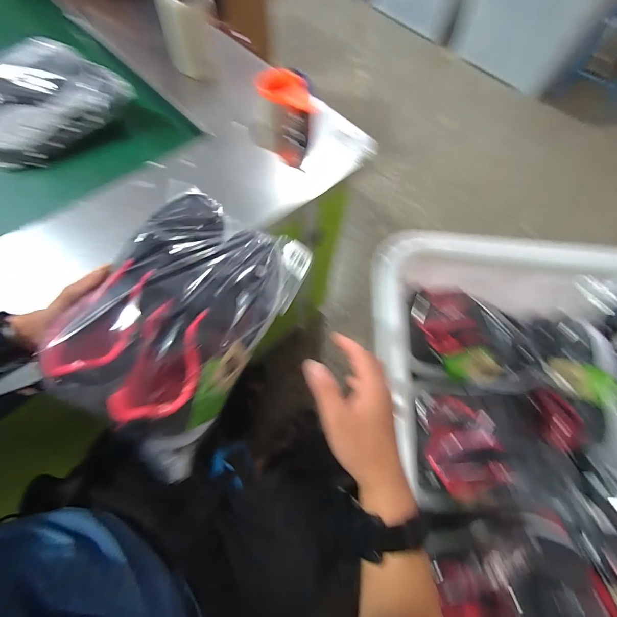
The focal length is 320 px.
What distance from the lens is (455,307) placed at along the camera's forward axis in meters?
0.638

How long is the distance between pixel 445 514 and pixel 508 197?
1.761 m

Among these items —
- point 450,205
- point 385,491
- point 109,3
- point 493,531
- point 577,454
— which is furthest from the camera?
point 450,205

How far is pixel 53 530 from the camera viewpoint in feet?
1.098

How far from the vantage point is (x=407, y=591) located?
0.251 m

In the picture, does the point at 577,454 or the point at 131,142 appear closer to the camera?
the point at 577,454

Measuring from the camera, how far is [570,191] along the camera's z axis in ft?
5.953

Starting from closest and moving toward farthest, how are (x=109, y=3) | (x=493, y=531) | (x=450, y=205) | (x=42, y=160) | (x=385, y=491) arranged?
(x=385, y=491), (x=493, y=531), (x=42, y=160), (x=109, y=3), (x=450, y=205)

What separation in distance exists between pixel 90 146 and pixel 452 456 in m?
0.860

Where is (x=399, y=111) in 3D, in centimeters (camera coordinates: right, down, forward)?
(55.2, -119.9, 197.4)

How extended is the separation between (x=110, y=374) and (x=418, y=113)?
2.231 m

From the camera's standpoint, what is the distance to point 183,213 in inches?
15.40

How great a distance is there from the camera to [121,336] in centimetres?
31.6

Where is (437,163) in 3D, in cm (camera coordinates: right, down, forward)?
(71.8, -80.9, 180.5)

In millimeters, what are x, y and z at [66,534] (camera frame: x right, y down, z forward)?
(-249, 232, 334)

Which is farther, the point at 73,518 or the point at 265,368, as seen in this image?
the point at 265,368

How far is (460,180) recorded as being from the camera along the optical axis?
5.785 ft

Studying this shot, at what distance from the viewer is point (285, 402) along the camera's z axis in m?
1.073

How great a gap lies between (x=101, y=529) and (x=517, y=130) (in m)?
2.470

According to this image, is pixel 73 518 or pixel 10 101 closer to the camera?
pixel 73 518

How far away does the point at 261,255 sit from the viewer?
36.9 centimetres

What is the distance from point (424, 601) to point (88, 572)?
11.76 inches

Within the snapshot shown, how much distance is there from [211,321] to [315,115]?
1.525 ft
